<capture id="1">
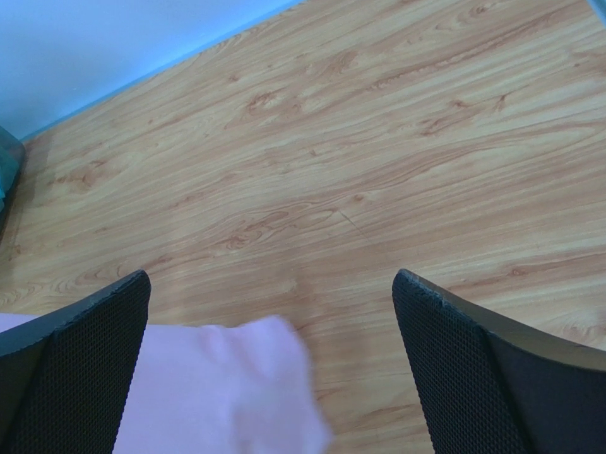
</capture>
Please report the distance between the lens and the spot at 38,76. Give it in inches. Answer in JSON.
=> {"result_in": 25.4}
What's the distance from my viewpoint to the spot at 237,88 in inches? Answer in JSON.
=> {"result_in": 22.2}
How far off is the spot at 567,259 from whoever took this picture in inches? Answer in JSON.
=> {"result_in": 13.4}
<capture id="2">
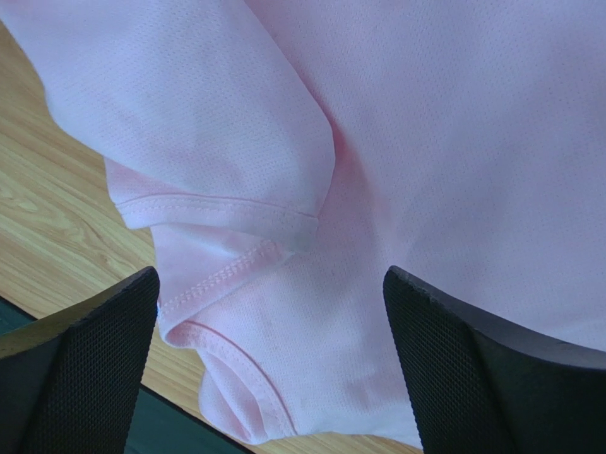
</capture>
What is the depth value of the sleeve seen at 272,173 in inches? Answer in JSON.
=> {"result_in": 5.8}
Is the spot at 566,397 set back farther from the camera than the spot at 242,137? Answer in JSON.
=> {"result": false}
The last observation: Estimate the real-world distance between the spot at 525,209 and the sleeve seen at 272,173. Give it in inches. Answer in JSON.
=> {"result_in": 4.1}
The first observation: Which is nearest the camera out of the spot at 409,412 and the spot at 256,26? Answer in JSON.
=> {"result": "spot at 409,412"}
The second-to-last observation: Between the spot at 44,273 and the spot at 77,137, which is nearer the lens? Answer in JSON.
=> {"result": "spot at 44,273"}
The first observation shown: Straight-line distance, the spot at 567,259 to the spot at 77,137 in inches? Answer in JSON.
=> {"result_in": 28.0}
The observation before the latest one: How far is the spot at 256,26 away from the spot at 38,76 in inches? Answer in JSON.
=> {"result_in": 14.9}
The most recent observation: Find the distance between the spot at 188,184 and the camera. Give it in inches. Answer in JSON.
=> {"result_in": 6.0}
